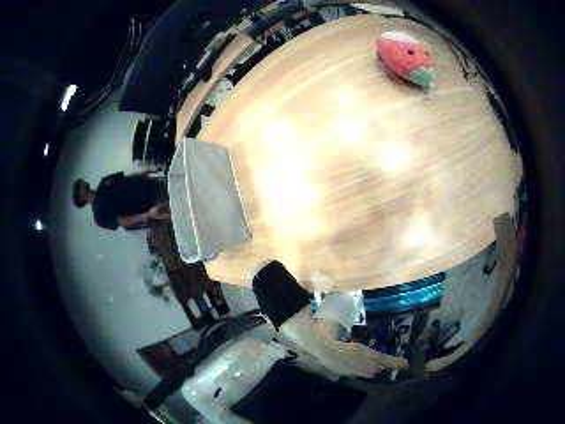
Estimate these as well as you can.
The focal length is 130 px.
how far away is point (237, 253) from the camera in this shot
Measure in cm.
The picture puts point (237, 253) at a depth of 44.1 centimetres.
how far away is point (376, 258) from the camera in this shot
Measure in cm.
The picture puts point (376, 258) at a depth of 20.5 centimetres.
how far away is point (343, 285) from the camera in this shot
Measure in cm.
The picture puts point (343, 285) at a depth of 24.4 centimetres.
how far away is the grey rectangular container @ (209, 198) from the camera in this shot
Measure in cm.
The picture puts the grey rectangular container @ (209, 198) at a depth of 31.4 centimetres.
how far away is point (195, 198) from the camera in this shot
Measure in cm.
The picture puts point (195, 198) at a depth of 28.3 centimetres.
how far away is point (325, 179) from the camera in this shot
Measure in cm.
The picture puts point (325, 179) at a depth of 25.3 centimetres.
the depth at point (352, 228)? Measure in cm.
The z-distance from the camera to point (352, 228) is 23.1 centimetres.
